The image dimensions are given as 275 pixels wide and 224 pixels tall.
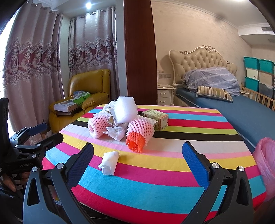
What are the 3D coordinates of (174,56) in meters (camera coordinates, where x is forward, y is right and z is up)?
(1.696, 0.668, 1.062)

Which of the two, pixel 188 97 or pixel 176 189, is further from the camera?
pixel 188 97

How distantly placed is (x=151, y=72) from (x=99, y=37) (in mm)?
1547

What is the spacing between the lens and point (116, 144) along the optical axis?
1.042 feet

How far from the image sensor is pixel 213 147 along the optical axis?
0.25m

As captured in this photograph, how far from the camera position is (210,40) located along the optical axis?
5.246 ft

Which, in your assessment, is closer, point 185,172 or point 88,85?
point 185,172

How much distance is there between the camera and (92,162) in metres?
0.24

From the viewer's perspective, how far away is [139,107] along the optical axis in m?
0.62

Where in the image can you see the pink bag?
(265, 162)

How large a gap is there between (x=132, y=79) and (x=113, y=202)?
0.86 m

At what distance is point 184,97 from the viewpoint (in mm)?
1582

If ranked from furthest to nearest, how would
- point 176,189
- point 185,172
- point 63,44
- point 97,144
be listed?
point 63,44
point 97,144
point 185,172
point 176,189

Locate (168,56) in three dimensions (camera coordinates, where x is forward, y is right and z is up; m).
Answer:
(1.771, 0.582, 1.097)

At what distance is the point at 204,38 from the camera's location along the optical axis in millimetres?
1601

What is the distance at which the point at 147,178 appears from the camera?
0.20 m

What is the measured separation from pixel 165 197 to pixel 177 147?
0.526 feet

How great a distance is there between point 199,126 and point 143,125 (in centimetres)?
24.3
